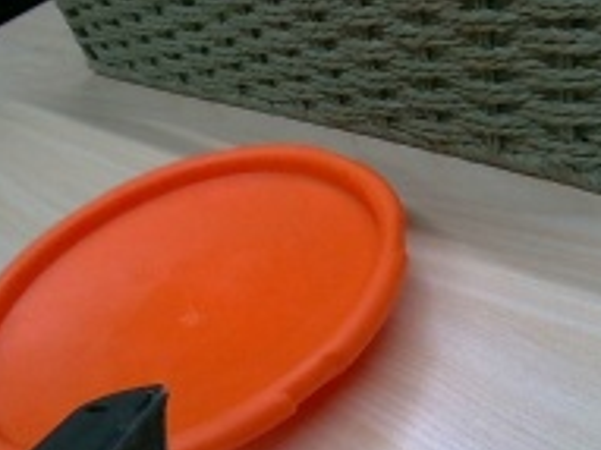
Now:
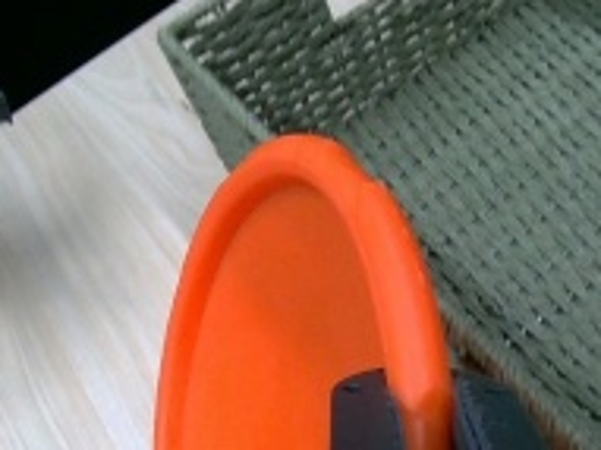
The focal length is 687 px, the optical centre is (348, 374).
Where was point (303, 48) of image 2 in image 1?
out of view
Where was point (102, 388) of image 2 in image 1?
out of view
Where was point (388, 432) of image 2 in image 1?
on the gripper
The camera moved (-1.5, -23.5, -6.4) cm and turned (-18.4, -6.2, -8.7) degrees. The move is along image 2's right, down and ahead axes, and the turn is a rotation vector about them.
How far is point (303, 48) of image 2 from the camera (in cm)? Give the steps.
Same point in image 1: out of view, so can't triangulate
Depth by eye ~ 37.3 cm
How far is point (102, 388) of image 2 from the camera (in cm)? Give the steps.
Same point in image 1: out of view, so can't triangulate
Depth by eye ~ 39.0 cm
